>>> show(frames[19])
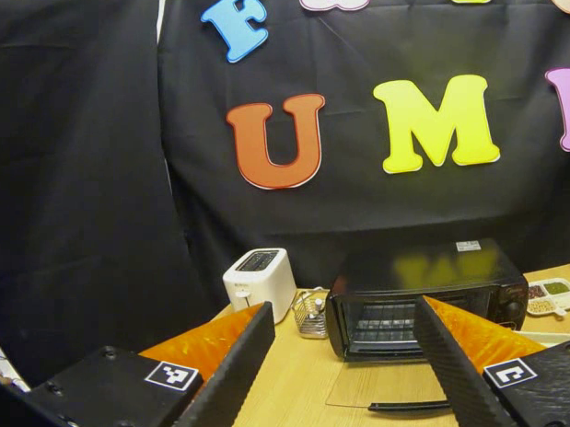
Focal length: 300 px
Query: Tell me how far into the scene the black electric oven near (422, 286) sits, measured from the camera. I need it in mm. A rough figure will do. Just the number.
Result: 392
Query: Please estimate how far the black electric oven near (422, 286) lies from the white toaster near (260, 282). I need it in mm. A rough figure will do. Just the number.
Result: 337
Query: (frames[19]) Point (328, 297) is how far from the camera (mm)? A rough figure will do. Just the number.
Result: 446
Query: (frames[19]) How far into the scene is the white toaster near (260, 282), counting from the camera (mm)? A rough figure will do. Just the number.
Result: 610
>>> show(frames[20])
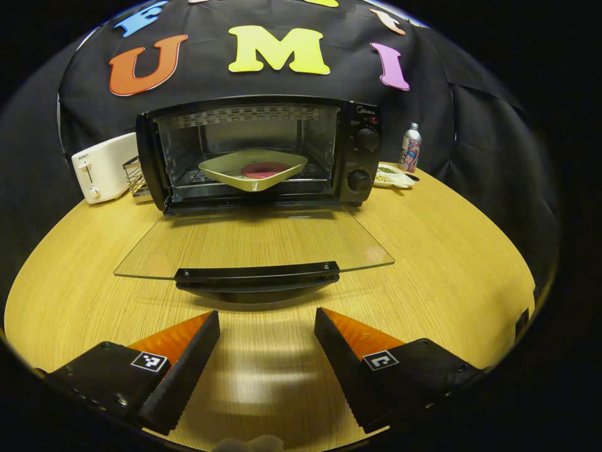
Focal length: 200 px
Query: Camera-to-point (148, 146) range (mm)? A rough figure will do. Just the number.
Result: 178
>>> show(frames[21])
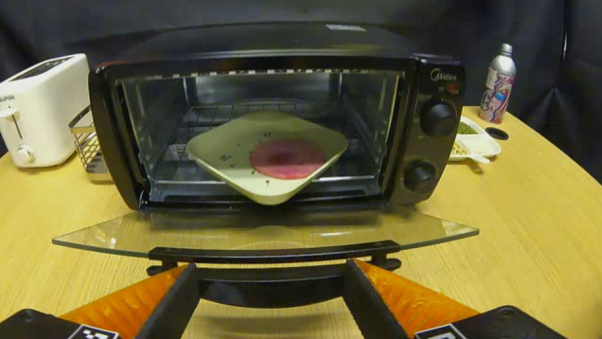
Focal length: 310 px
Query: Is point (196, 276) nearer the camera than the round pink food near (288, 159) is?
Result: Yes
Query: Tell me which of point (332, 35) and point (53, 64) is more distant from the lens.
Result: point (53, 64)
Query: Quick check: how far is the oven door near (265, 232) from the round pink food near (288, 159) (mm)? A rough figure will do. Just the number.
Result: 83
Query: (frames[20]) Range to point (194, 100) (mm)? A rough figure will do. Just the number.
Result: 411
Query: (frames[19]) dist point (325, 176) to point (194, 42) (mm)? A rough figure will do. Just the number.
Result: 697
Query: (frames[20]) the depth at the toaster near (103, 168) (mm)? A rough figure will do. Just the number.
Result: 239
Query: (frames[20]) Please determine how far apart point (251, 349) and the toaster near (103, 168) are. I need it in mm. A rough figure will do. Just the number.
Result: 453
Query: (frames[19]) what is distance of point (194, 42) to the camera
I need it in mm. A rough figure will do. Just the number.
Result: 822
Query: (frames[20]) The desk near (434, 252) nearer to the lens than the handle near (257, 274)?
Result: No
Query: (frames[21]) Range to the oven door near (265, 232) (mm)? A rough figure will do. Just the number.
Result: 286
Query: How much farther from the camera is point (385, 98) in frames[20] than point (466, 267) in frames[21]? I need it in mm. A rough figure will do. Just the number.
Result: 304
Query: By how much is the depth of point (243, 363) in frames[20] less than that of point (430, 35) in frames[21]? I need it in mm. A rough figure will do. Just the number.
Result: 469
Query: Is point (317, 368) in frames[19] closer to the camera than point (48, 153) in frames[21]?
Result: No
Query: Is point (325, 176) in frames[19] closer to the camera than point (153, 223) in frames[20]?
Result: No
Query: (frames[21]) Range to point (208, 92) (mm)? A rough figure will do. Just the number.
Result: 424
